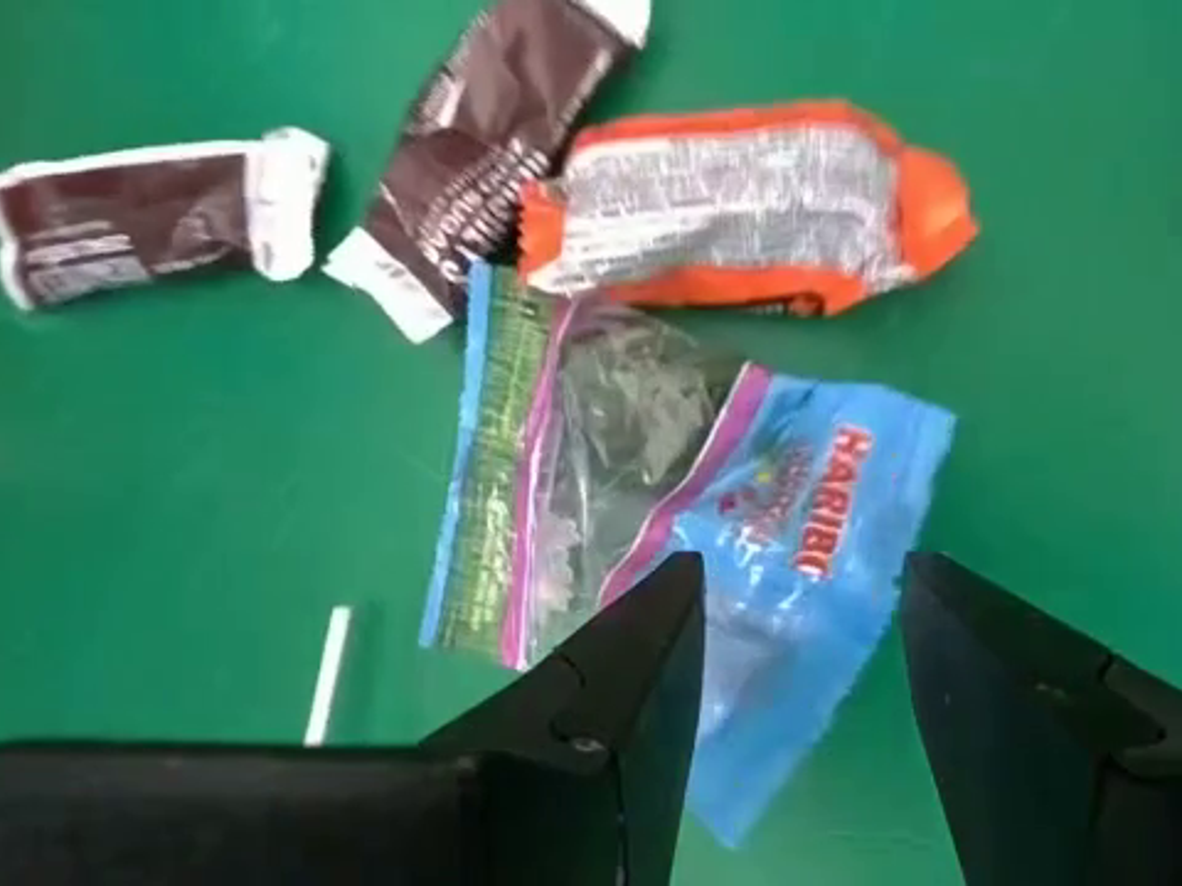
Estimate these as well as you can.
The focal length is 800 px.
the orange packet real width: 0.033m
the orange packet span: 0.074m
depth of the orange packet: 0.124m
